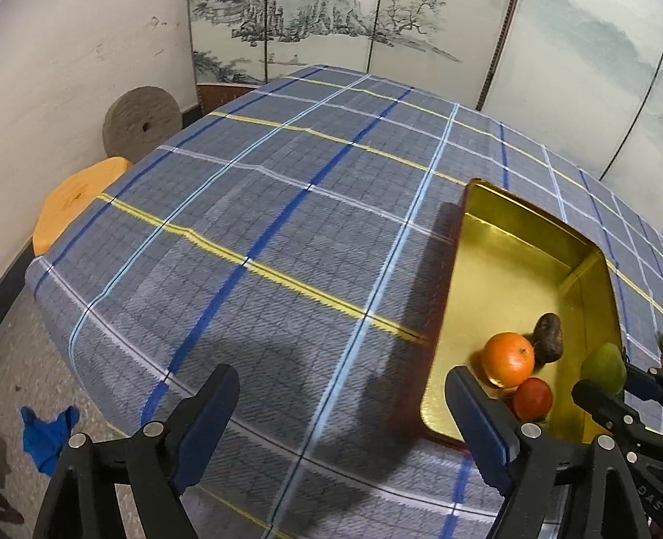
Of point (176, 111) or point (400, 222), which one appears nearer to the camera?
point (400, 222)

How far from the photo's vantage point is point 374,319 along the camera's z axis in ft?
0.692

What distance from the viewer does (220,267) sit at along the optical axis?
0.228 m

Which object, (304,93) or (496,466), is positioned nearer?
(496,466)

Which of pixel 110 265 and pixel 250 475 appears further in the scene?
pixel 110 265

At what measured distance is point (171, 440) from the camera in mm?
63

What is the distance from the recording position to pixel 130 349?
0.583ft

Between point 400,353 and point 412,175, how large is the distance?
217 millimetres

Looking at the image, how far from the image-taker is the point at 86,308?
0.191 metres

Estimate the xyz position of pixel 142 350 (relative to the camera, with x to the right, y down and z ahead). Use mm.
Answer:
(-139, 57, 179)

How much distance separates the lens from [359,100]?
45.8 centimetres

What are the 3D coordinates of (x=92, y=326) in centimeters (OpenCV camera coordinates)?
(-19.8, 4.3, 18.2)

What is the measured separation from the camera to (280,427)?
161 mm

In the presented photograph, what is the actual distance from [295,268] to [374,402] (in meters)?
0.118

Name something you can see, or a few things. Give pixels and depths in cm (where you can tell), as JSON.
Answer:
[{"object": "scuffed white plaster wall", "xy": [74, 56]}, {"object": "round grey millstone", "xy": [140, 124], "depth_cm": 112.7}]

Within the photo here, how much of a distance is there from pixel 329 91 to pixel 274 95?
0.330ft

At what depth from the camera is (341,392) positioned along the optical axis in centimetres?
17.7

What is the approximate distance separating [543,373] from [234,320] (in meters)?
0.249
